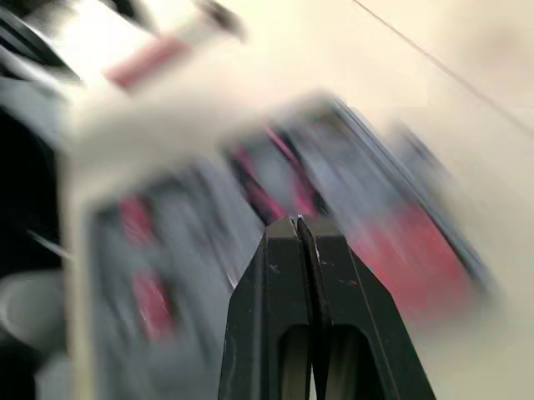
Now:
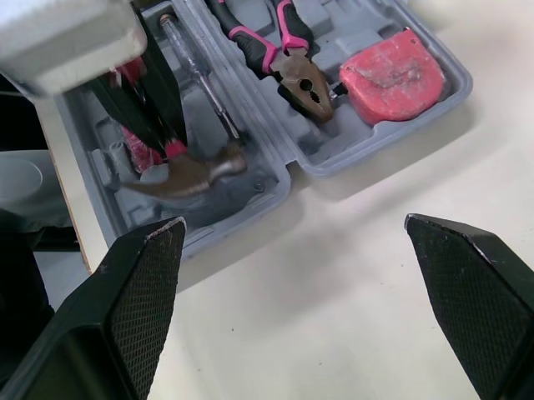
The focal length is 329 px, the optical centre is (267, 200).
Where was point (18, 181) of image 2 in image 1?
[40, 306]
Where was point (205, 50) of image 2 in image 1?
[225, 212]
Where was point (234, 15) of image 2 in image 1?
[255, 178]
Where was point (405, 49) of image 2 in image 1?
[418, 230]
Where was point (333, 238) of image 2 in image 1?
out of view
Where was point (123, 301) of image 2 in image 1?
on the gripper
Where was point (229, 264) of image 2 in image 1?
out of view
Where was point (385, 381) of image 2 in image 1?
out of view
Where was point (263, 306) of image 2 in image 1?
out of view
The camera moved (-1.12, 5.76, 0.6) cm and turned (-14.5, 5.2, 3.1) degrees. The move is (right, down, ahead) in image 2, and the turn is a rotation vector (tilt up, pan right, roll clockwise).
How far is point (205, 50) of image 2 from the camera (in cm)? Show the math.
Same point in image 1: (225, 212)
Lens distortion: small
Without the rotation = (225, 212) rotated by (14.5, -5.2, -3.1) degrees = (191, 130)
Disparity in y = 130 - 50 = 80 px
Pixels from centre = 130 - 200 = -70 px
Depth = (focal length * move down - pixels from centre * move ahead) / disparity = (329 * 5.76 - (-70) * 0.6) / 80 = (1895.04 - (-42)) / 80 = 1937.04 / 80 = 24.2 cm
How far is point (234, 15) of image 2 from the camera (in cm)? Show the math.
Same point in image 1: (255, 178)
Lens distortion: small
Without the rotation = (255, 178) rotated by (14.5, -5.2, -3.1) degrees = (220, 92)
Disparity in y = 92 - 15 = 77 px
Pixels from centre = 92 - 200 = -108 px
Depth = (focal length * move down - pixels from centre * move ahead) / disparity = (329 * 5.76 - (-108) * 0.6) / 77 = (1895.04 - (-64.8)) / 77 = 1959.84 / 77 = 25.5 cm
